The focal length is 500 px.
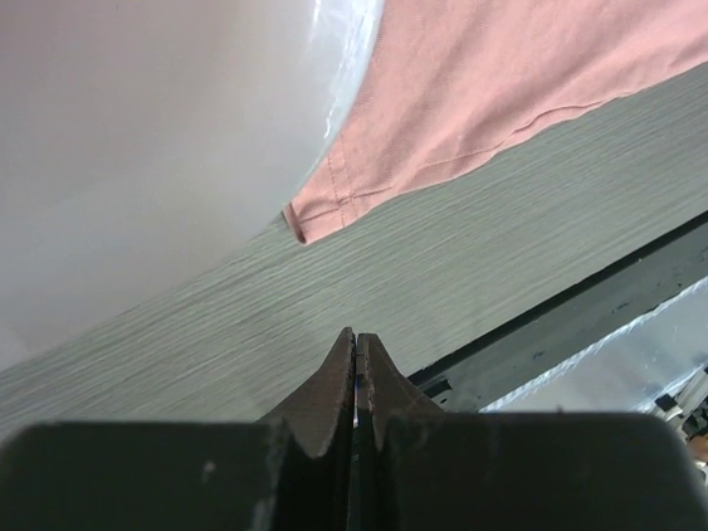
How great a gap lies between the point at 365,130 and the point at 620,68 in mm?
135

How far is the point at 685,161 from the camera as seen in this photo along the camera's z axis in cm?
32.9

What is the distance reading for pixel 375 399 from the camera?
0.295 feet

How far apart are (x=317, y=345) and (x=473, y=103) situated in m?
0.150

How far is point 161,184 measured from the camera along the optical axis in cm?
5.8

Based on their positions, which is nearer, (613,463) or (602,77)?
(613,463)

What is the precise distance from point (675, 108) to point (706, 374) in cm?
74.7

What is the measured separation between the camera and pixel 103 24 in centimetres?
6.4

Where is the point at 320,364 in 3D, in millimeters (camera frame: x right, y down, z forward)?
(-20, 58, 289)

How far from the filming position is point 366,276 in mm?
255

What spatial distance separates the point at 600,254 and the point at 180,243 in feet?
1.202

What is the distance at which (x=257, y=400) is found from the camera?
0.932 feet

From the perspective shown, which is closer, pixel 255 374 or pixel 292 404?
pixel 292 404

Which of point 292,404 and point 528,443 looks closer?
point 528,443

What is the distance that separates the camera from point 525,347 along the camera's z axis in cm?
40.8

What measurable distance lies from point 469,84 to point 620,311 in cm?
34.7

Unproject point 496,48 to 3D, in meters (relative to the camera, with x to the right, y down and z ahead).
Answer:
(0.056, -0.085, 0.192)

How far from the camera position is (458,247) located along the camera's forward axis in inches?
10.83

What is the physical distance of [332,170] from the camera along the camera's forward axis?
19.6 centimetres

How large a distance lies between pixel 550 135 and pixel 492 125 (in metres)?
0.051

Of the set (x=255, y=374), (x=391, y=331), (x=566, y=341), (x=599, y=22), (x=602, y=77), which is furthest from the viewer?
(x=566, y=341)

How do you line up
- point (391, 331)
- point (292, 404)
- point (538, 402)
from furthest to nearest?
point (538, 402) > point (391, 331) > point (292, 404)

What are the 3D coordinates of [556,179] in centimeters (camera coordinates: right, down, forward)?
(11.4, -4.8, 27.5)
